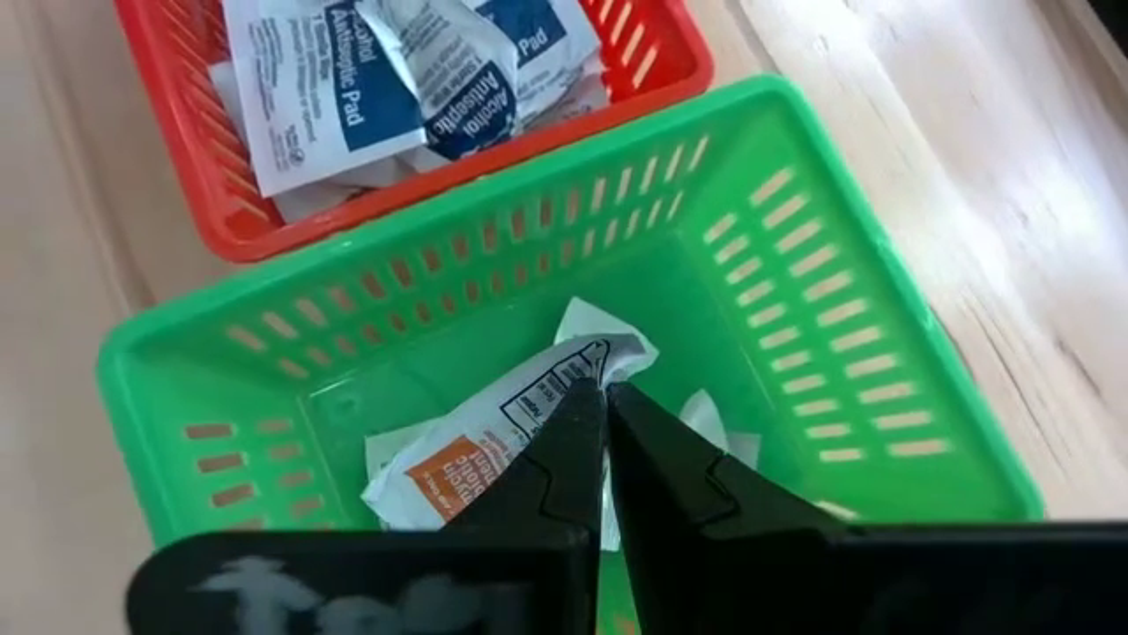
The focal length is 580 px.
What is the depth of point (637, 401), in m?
0.10
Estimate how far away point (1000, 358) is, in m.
0.19
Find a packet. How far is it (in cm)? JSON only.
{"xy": [478, 463], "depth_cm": 13.2}
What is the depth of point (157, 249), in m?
0.16
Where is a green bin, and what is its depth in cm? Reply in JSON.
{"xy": [846, 355], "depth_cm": 14.2}
